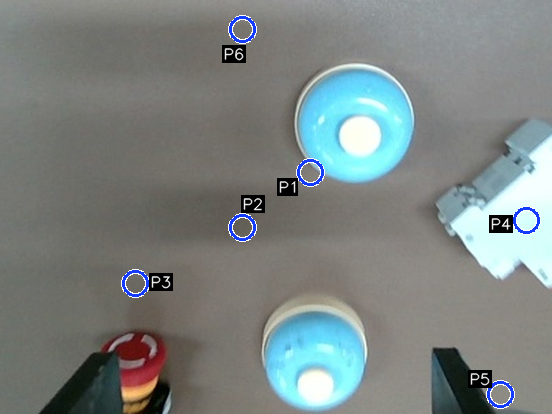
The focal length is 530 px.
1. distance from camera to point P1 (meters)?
It's 0.299 meters away.
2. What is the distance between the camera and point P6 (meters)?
The camera is 0.275 meters from point P6.
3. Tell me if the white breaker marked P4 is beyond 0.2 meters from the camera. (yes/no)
yes
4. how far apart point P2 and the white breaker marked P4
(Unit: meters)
They're about 0.156 meters apart.
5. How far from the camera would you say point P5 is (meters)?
Looks like 0.340 meters.
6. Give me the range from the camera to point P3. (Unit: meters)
Maybe 0.328 meters.
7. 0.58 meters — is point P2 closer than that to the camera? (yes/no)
yes
